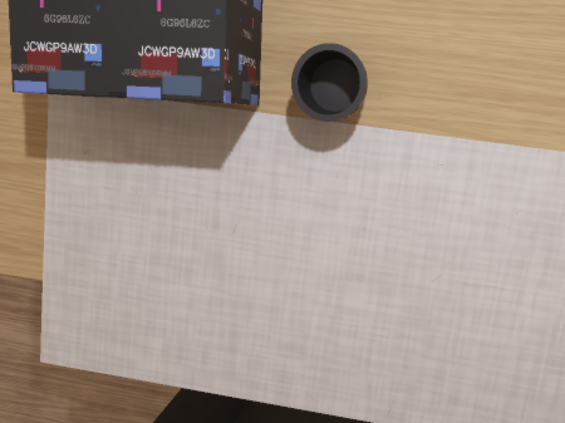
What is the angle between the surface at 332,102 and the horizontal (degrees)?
1
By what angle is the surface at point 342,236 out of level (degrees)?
0
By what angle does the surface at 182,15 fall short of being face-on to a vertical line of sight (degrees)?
0
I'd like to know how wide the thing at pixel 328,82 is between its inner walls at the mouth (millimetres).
38
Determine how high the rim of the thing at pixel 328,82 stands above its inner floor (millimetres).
40
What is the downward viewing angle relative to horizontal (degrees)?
76
